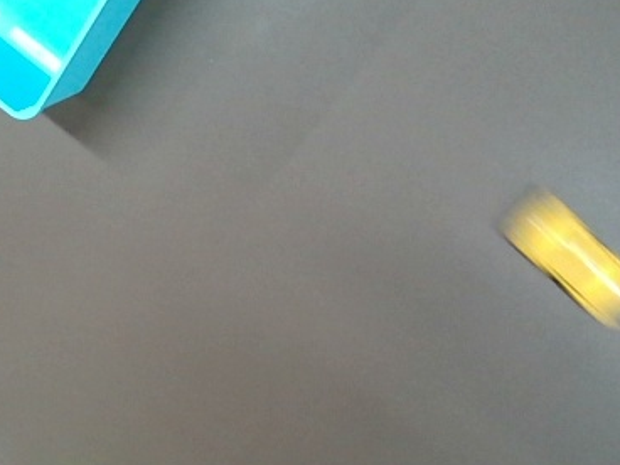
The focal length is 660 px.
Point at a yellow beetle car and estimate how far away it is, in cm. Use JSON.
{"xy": [555, 240], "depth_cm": 52.6}
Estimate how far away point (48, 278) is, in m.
0.583
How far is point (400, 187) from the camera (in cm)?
52.5
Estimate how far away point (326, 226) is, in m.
0.541
